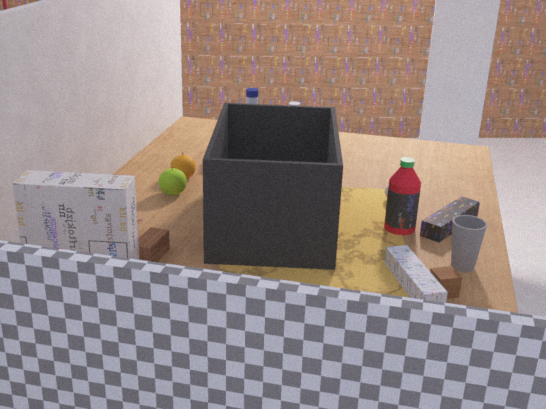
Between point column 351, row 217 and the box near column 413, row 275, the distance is 0.34 m.
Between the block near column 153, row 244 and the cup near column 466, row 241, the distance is 0.60 m.
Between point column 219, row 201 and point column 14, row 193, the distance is 0.37 m.
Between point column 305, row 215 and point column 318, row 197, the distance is 0.04 m.
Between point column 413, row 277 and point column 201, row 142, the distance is 0.94 m.
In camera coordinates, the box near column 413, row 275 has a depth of 1.29 m.
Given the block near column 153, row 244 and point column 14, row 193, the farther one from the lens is the block near column 153, row 244.
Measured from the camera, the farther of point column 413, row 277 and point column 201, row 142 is point column 201, row 142.
